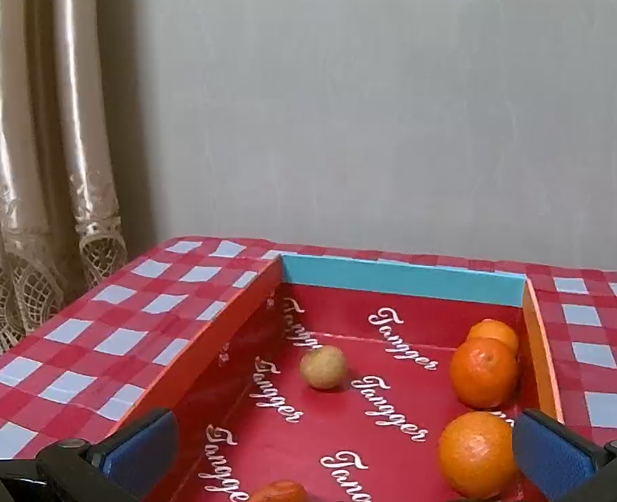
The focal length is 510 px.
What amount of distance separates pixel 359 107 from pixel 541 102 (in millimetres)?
187

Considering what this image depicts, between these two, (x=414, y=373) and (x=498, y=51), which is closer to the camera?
(x=414, y=373)

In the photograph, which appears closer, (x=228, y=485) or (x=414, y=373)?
(x=228, y=485)

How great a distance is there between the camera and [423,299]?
0.324 meters

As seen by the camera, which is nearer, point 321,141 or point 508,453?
point 508,453

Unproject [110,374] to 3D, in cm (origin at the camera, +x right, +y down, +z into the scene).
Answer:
(-13.2, 7.9, 31.3)

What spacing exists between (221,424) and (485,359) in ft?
0.480

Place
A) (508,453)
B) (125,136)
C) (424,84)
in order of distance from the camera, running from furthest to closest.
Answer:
(125,136)
(424,84)
(508,453)

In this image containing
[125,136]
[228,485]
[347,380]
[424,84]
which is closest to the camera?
[228,485]

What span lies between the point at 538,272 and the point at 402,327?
0.190 metres

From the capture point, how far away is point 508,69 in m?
0.455

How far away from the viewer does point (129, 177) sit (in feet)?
2.088

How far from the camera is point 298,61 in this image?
1.712 ft

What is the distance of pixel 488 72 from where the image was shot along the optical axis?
46.4 centimetres

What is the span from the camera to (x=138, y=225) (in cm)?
65.6

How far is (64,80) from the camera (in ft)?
1.704

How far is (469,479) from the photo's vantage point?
0.193m

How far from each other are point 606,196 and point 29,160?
0.624 m

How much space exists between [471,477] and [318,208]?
40.6cm

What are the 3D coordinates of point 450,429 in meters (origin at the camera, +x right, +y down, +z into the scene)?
(0.062, 0.078, 0.209)

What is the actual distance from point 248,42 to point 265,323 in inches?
13.80

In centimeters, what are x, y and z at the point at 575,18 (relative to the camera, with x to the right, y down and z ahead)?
(25.5, -23.5, 41.5)

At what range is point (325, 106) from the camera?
52.9cm
